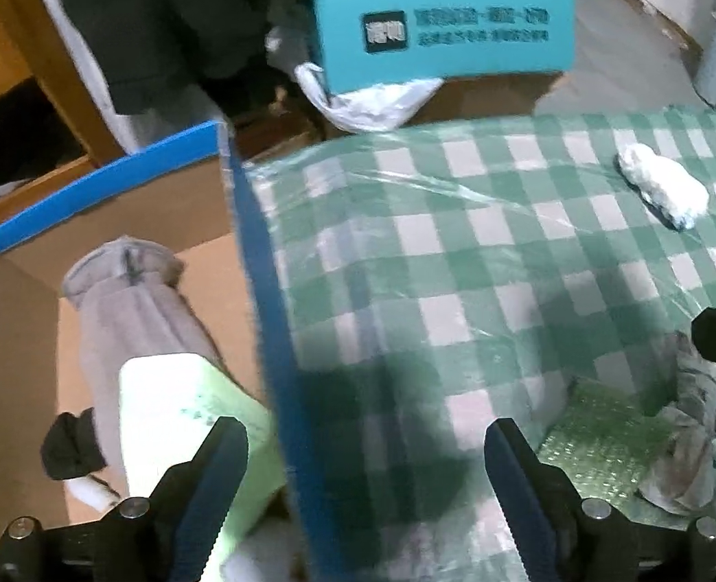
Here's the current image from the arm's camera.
| the blue-edged cardboard box at (256,289) depth estimate | 19 cm. |
| depth at the grey cloth at (139,324) | 25 cm. |
